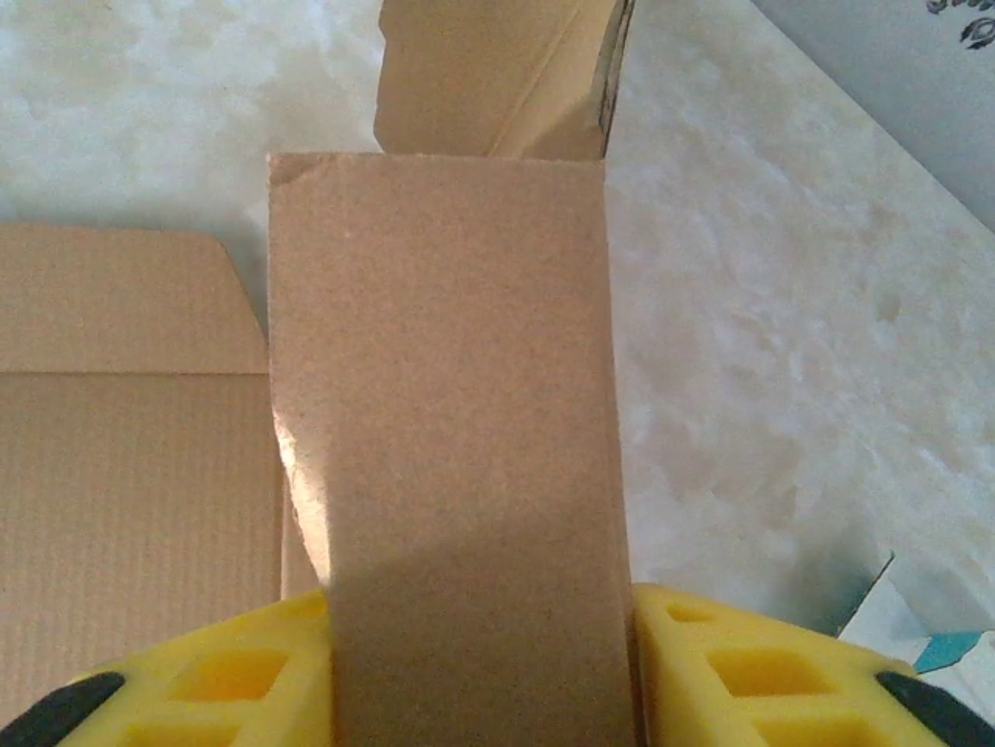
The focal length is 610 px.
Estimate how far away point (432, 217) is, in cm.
7.5
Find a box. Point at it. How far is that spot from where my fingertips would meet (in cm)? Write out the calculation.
Where the fingertips would meet: at (501, 611), depth ≈ 9.3 cm
Box: at (443, 391), depth ≈ 7.3 cm
Ahead = object depth − fingertip depth = 7.3 − 9.3 = -2.0 cm
Right of the fingertips ≈ -0.7 cm
Down from the fingertips ≈ -3.4 cm
Straight-line distance = √(ahead² + right² + down²) = √((-2.0)² + (-0.7)² + (-3.4)²) = 4.0 cm
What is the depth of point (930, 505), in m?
0.279
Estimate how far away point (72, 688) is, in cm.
6.2
